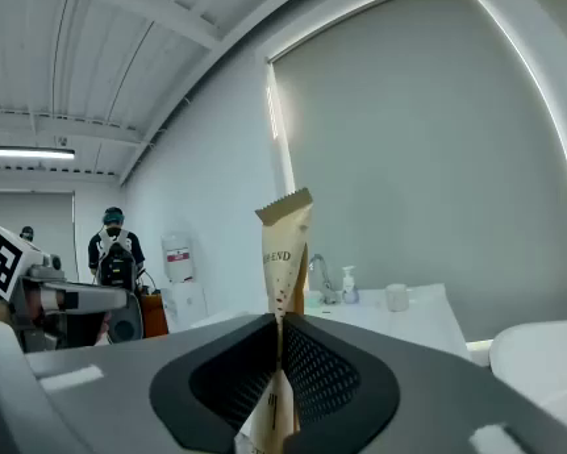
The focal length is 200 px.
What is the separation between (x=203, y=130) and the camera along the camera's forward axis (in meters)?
1.640

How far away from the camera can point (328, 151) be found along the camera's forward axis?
1122mm

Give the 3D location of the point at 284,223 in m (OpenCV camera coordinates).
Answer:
(0.001, -0.003, 0.126)

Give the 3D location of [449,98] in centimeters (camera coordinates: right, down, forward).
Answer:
(83.8, -64.3, 71.2)

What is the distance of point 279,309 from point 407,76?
4.286ft

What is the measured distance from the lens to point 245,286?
1.361 metres

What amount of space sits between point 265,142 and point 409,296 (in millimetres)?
1160

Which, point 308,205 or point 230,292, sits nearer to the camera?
point 308,205

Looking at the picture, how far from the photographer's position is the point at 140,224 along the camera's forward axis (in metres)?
2.928

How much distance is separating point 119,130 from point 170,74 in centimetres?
130.2

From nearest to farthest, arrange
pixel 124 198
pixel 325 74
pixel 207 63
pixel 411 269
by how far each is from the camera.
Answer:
pixel 411 269 → pixel 325 74 → pixel 207 63 → pixel 124 198

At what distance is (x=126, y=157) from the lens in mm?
2934

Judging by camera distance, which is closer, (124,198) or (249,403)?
(249,403)

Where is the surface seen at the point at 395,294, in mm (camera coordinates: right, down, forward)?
(449, 273, 721)

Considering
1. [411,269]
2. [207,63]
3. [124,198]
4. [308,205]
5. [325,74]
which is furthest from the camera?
[124,198]

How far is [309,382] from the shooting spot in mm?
79

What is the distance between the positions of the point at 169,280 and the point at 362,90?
6.786ft

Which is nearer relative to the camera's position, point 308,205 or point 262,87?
point 308,205

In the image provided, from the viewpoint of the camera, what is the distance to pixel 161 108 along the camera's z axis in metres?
1.899

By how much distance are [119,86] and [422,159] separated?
9.021ft

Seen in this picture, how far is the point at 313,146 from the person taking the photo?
117.6 centimetres

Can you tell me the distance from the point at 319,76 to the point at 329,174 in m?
0.694

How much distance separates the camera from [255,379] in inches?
3.36
